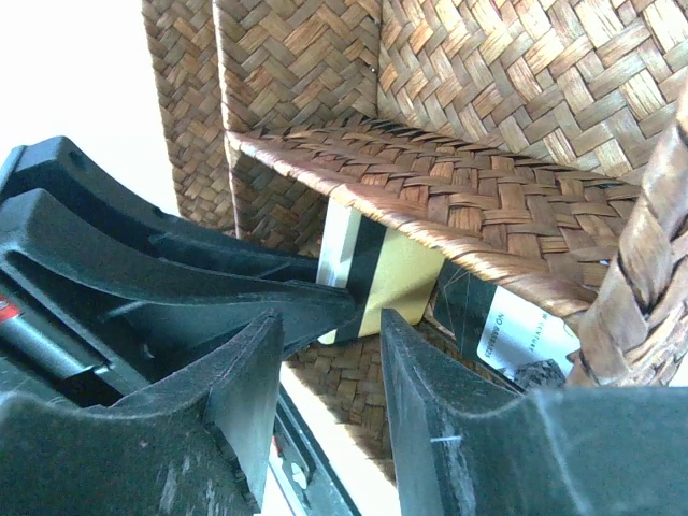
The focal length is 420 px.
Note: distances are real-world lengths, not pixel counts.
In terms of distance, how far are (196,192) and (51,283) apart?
17.9 centimetres

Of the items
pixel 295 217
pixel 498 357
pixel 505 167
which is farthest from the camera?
pixel 295 217

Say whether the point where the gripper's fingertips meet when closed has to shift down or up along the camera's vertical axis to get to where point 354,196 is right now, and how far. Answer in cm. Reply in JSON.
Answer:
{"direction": "up", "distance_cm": 3.7}

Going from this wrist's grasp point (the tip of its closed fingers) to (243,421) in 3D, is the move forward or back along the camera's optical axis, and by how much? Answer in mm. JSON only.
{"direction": "back", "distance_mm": 56}

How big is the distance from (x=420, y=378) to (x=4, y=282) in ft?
0.344

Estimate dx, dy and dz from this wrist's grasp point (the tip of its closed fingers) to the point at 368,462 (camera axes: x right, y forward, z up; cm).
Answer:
(1.3, 0.5, -5.5)

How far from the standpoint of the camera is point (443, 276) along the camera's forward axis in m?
0.201

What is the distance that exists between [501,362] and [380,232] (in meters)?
0.080

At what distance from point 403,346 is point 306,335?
0.080m

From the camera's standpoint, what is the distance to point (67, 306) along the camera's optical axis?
11.5cm

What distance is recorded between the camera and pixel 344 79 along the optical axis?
0.193 m

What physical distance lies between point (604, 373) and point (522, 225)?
0.040 meters

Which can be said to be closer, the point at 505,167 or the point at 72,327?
the point at 72,327

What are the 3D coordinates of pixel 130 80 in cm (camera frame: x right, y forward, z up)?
(-23.2, 44.6, 19.3)

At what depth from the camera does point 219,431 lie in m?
0.077

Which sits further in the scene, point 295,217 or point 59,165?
point 295,217

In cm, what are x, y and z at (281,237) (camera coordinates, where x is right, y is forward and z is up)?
(-3.3, 20.8, 1.2)

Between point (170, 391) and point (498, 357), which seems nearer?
point (170, 391)

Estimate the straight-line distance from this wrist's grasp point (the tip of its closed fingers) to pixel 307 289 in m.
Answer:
0.021

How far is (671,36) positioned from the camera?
4.32 inches

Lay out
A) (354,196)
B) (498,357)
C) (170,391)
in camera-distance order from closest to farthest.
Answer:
(170,391)
(354,196)
(498,357)

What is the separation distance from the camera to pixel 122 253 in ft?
0.417

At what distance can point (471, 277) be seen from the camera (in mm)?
186

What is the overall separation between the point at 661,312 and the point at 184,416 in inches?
2.92

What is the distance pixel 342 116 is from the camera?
0.201 meters

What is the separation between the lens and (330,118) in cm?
19.8

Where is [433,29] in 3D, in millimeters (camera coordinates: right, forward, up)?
(35, 169, 94)
